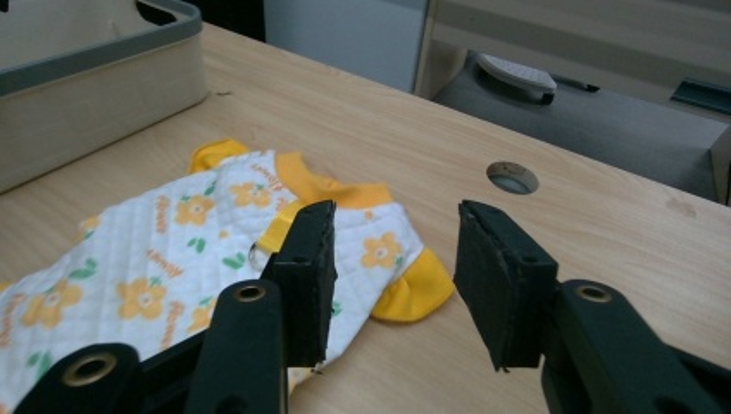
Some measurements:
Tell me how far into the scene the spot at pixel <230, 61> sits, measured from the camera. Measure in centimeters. 49.5 centimeters
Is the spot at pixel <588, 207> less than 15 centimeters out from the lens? Nope
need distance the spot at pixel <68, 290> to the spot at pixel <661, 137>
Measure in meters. 1.933 meters
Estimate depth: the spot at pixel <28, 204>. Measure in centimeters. 28.8 centimeters
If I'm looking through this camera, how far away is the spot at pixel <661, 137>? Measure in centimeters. 152.1 centimeters
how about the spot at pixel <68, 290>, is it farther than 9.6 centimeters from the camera Yep
